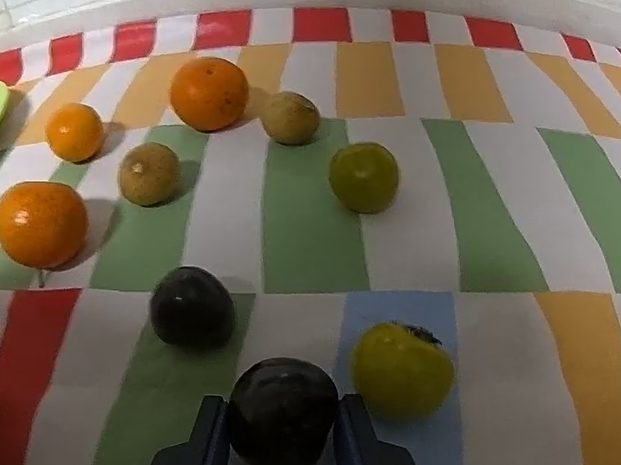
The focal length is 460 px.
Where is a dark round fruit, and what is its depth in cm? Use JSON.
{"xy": [284, 403], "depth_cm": 10.8}
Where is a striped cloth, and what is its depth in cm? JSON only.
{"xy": [617, 298], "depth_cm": 14.7}
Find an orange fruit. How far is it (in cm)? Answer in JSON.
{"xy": [209, 89], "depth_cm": 21.1}
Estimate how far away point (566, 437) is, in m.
0.12
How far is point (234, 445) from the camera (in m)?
0.12
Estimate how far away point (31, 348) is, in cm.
15.6
